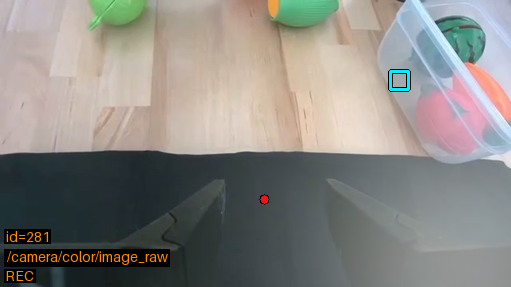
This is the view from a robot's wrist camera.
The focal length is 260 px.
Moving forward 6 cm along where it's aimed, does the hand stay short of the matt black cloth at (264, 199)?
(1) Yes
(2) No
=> (1) Yes
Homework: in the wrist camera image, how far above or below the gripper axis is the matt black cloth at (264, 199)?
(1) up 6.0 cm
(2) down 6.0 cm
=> (2) down 6.0 cm
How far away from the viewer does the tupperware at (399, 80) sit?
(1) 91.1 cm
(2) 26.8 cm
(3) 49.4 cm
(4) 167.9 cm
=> (2) 26.8 cm
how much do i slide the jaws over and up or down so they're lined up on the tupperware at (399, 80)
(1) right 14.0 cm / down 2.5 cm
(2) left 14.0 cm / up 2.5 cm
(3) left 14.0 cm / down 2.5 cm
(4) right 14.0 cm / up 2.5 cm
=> (4) right 14.0 cm / up 2.5 cm
